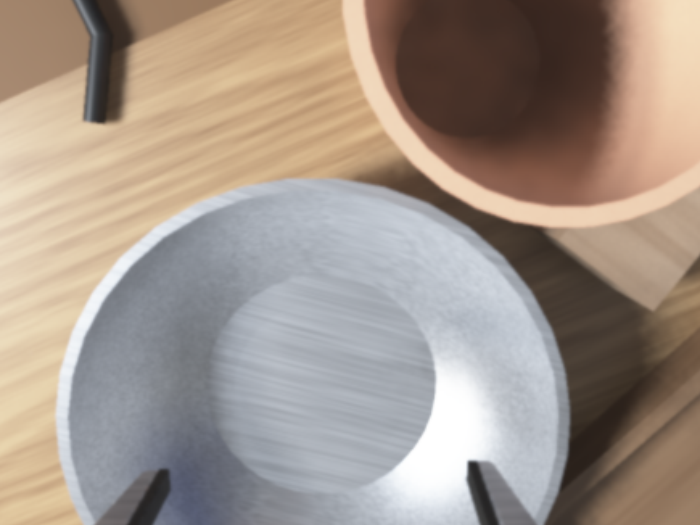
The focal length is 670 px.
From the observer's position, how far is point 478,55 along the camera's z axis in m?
0.187

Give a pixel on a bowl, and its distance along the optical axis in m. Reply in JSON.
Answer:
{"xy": [312, 413], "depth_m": 0.208}

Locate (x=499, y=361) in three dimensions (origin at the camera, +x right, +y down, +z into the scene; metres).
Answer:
(0.043, 0.028, 0.189)

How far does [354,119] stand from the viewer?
0.195 metres

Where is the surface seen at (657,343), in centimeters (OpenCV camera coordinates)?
(9.7, 2.6, 20.7)

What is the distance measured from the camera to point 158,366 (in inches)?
7.69

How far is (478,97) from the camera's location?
189 mm

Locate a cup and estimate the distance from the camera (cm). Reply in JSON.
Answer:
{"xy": [578, 7], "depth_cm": 15.7}

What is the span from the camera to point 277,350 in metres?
0.204

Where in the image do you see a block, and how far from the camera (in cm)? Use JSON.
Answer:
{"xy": [646, 245], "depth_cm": 16.8}

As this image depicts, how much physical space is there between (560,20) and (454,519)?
143mm

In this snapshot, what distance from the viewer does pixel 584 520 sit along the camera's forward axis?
0.215 m

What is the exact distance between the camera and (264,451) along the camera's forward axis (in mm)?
210

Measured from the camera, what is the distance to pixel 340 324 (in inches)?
7.97
